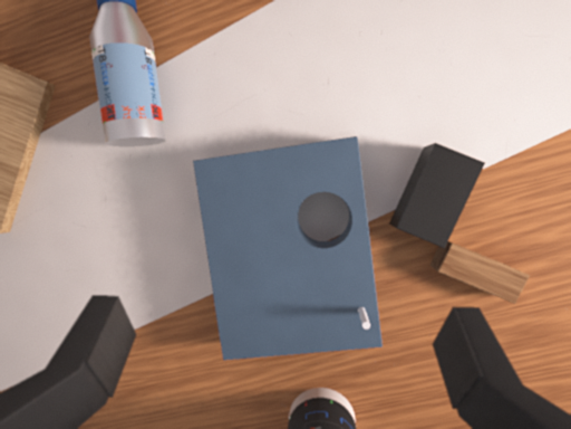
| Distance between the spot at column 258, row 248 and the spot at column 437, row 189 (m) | 0.149 |
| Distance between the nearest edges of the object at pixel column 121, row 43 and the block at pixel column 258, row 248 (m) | 0.036 |
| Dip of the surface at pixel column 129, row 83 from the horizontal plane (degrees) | 31 |
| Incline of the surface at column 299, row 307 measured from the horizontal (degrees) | 0 |
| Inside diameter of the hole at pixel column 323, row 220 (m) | 0.045 |
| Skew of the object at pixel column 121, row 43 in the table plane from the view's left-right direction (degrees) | 84 |
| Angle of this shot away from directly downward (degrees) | 8 |
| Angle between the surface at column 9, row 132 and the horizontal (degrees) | 0 |
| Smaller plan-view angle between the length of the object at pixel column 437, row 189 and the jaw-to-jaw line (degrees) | 69 |
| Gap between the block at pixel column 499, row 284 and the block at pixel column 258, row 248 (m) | 0.053 |
